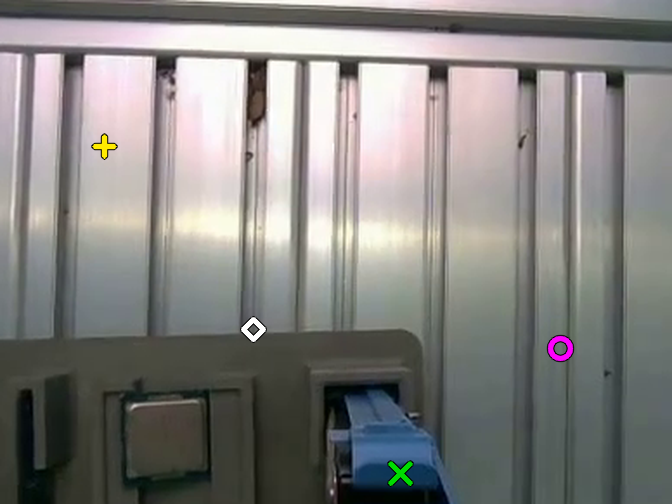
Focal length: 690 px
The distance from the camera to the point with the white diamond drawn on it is 29.7 cm.
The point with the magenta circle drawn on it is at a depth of 29.9 cm.
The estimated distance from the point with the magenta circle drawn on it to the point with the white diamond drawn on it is 13.5 cm.
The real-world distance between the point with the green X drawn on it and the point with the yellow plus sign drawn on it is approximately 22.4 cm.
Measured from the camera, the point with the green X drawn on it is 13.3 cm away.
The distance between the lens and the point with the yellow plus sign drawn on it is 30.4 cm.
